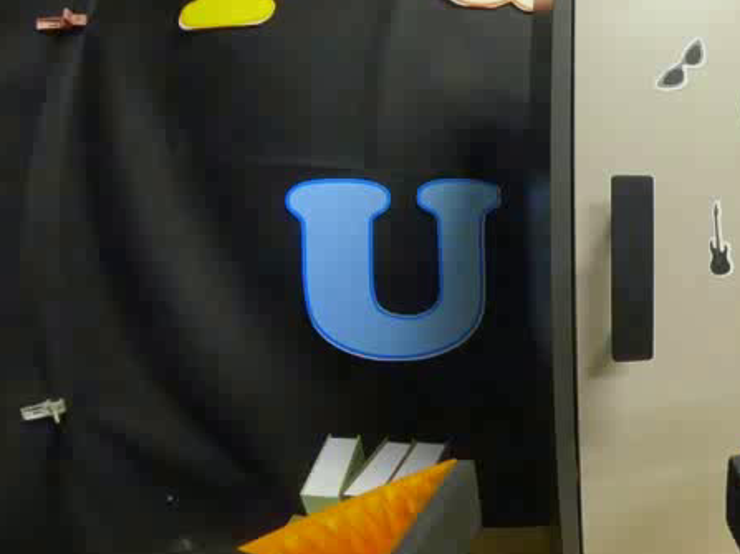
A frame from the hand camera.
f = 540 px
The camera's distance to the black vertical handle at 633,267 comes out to 32.1 centimeters.
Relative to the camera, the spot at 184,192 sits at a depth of 82.2 centimeters.
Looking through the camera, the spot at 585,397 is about 37.5 centimeters away.
